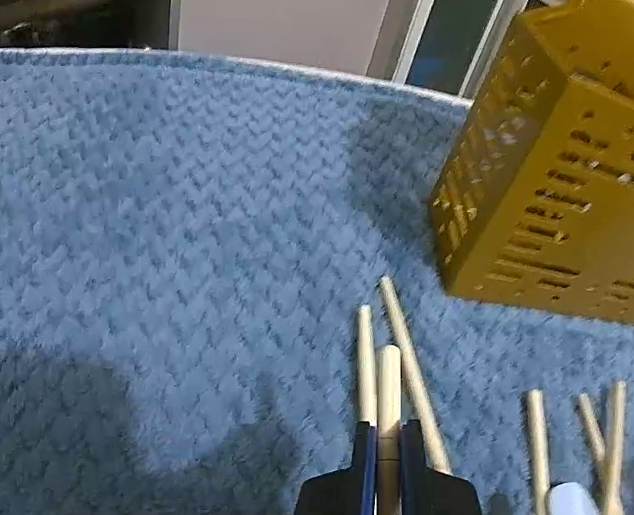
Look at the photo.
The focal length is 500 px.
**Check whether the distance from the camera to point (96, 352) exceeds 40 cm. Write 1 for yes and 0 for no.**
0

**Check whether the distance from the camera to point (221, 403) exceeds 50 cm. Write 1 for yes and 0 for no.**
0

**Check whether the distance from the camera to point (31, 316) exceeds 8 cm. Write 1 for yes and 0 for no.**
1

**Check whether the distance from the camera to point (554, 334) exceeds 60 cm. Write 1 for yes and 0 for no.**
0

